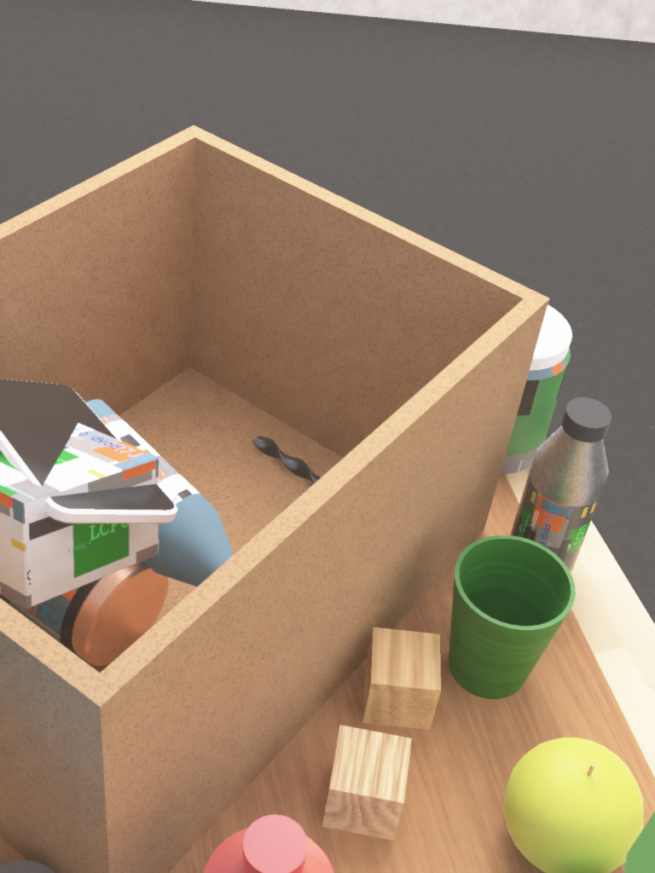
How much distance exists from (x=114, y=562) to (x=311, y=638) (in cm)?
12.4

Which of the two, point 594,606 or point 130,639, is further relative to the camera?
point 594,606

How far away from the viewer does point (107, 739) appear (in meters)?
0.524

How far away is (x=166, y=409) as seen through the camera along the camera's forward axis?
0.960 meters

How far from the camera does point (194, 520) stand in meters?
0.719

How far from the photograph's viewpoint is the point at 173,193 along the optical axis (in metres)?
0.865

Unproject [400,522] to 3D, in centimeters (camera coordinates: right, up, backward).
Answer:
(4.4, -5.2, -72.0)

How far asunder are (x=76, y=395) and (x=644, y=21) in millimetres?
3184

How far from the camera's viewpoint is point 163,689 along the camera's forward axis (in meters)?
0.547

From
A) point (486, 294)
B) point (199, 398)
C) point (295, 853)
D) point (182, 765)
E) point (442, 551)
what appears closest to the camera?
point (295, 853)

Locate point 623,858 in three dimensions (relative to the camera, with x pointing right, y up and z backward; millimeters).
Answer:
(167, -239, -669)

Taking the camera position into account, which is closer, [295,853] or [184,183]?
[295,853]

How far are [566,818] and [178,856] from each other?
222 millimetres

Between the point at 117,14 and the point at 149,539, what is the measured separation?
2.950 meters

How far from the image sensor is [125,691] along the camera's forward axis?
51.5cm

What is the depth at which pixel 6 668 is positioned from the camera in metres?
0.544

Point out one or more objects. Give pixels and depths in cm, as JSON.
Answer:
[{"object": "phone", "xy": [43, 442], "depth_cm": 66.2}, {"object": "cube", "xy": [402, 679], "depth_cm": 74.1}]

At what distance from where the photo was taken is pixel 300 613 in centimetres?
65.2
